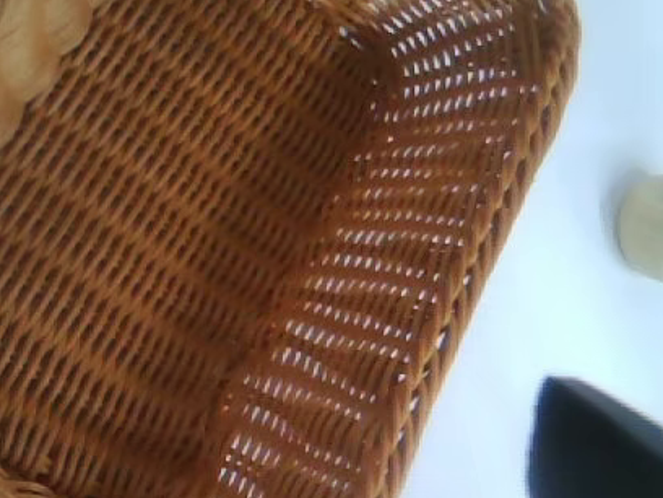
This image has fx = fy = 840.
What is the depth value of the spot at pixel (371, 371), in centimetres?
About 28.9 centimetres.
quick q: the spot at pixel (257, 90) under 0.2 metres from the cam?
Nope.
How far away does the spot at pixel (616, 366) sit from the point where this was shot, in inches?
About 19.2 inches.
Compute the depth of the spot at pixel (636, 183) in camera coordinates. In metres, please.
About 0.507 metres.
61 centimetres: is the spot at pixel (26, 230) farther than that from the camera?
Nope.
